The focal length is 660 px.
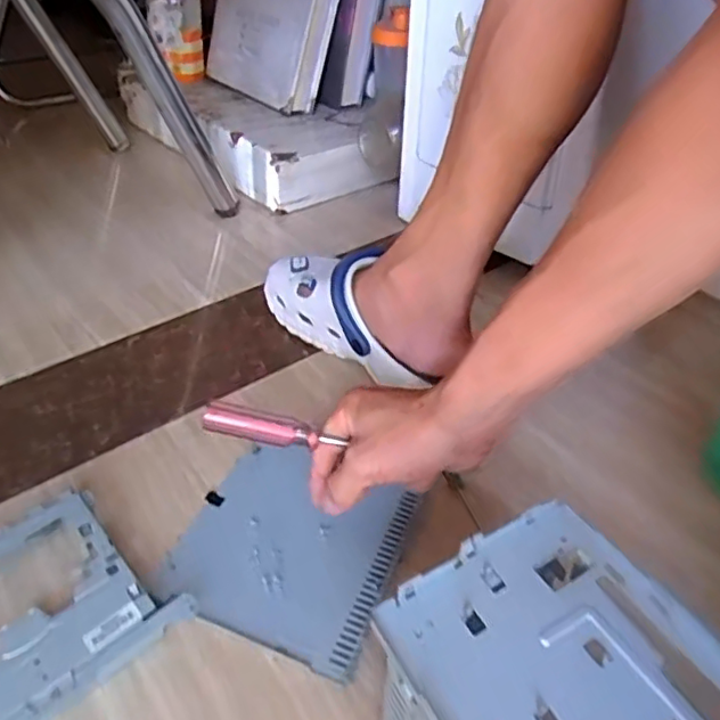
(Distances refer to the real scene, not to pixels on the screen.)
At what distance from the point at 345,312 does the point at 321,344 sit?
0.088 metres

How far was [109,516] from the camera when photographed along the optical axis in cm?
51.2

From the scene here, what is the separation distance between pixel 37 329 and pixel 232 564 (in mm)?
387

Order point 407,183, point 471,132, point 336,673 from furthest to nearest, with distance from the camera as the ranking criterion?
1. point 407,183
2. point 471,132
3. point 336,673

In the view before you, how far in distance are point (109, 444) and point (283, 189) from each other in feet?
1.519

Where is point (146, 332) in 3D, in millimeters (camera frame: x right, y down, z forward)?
(-230, -33, 711)

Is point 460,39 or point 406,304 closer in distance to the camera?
point 406,304

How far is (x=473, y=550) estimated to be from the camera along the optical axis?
0.310 meters

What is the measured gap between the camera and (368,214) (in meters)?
1.007

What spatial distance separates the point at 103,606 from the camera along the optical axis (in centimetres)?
43.5

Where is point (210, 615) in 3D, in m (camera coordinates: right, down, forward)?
(-0.099, 0.166, 0.462)

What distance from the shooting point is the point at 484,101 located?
49.3 cm

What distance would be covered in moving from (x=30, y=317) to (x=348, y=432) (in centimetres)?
47.5

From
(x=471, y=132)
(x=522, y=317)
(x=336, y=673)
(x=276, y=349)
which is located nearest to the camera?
(x=522, y=317)

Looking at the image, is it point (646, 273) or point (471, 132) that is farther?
point (471, 132)

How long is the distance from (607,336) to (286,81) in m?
0.820

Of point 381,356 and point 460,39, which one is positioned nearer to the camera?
point 381,356

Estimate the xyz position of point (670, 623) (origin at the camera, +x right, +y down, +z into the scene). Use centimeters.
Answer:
(12.7, 10.6, 28.8)

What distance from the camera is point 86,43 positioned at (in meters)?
1.484

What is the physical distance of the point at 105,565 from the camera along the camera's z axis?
0.457m

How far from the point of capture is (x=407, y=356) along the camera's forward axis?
60.0 centimetres

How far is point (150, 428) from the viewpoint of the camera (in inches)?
23.74

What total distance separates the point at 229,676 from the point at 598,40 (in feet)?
1.625
